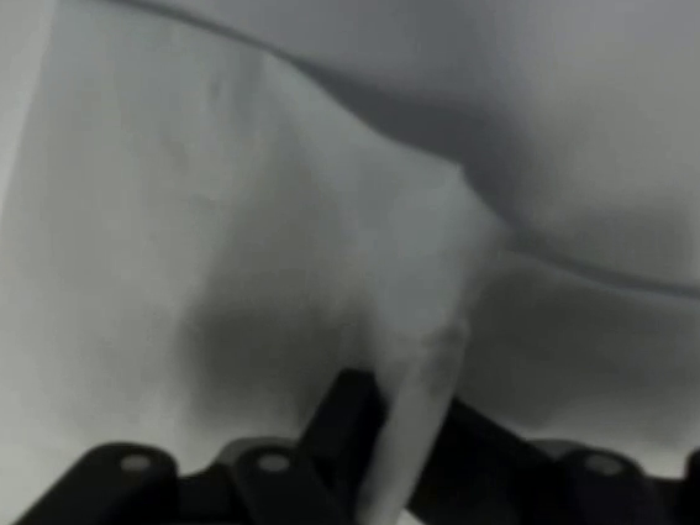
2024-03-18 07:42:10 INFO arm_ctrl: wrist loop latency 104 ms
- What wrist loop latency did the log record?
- The log recorded a wrist loop latency of 104 ms.
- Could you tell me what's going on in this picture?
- A black gripper at the bottom of the view is pinching a fold of thin, pale grey sheet-like material in dim light.
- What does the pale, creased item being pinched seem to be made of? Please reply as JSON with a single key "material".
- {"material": "thin fabric or paper"}
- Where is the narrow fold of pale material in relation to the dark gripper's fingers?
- Between the gripper's fingers
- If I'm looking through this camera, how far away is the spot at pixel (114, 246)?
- 15.4 cm
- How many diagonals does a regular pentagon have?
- Five diagonals
